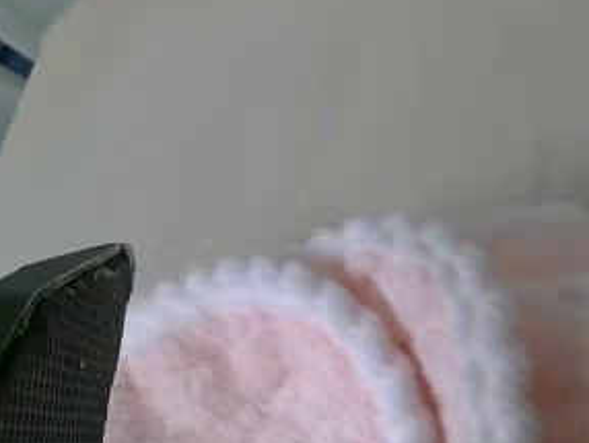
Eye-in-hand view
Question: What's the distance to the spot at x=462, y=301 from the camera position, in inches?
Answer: 4.2 inches

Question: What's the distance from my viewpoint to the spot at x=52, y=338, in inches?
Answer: 3.1 inches

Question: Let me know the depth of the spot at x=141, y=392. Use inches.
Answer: 6.2 inches

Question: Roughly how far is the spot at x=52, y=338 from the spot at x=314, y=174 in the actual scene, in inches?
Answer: 7.9 inches

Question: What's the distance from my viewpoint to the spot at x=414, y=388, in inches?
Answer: 4.3 inches

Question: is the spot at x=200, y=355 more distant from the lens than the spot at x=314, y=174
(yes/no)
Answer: No

